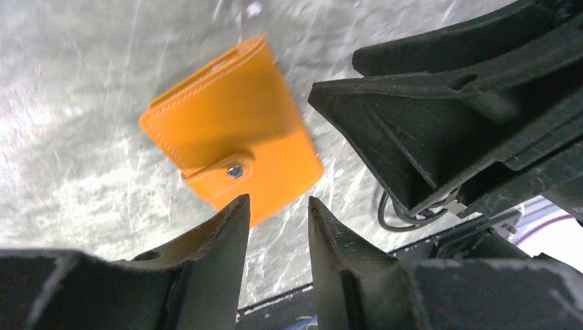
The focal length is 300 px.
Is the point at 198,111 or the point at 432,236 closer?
the point at 198,111

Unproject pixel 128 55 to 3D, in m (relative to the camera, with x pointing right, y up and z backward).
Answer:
(-0.079, 0.054, -0.143)

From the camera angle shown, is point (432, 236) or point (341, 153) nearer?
point (341, 153)

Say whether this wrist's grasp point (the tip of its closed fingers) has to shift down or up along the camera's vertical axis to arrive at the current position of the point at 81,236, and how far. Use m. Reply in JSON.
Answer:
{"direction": "down", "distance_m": 0.024}

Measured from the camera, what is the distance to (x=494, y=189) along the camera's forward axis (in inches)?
4.64

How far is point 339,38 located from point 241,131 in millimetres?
90

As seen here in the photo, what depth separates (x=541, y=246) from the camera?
0.630 meters

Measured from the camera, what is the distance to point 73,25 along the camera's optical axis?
12.9 centimetres

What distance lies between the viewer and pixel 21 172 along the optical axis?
14.7cm

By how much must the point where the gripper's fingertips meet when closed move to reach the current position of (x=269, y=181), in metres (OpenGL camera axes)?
(-0.007, 0.008, -0.037)

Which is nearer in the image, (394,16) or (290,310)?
(394,16)

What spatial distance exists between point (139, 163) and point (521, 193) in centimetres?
18.5

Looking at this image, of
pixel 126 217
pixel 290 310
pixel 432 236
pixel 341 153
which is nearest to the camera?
pixel 126 217

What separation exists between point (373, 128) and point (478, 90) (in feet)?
0.170

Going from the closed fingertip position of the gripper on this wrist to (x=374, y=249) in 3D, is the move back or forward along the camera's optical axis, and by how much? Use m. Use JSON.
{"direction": "back", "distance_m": 0.066}

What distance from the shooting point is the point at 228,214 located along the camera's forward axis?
11.2cm

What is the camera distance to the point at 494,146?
0.334ft

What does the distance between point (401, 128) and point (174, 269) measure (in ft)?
0.361

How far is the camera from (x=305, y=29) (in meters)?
0.177

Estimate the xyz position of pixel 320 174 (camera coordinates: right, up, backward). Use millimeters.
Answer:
(21, -5, -208)

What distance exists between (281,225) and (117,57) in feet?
0.551

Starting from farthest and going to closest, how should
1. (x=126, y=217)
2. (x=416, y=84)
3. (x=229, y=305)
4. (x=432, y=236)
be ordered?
(x=432, y=236)
(x=126, y=217)
(x=416, y=84)
(x=229, y=305)

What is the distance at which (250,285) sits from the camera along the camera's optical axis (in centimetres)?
27.2

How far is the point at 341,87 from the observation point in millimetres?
139

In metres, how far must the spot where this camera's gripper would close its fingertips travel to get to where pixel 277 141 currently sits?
0.041

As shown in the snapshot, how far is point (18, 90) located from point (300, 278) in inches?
10.25

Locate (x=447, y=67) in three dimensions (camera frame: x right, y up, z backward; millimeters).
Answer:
(82, 52, -155)
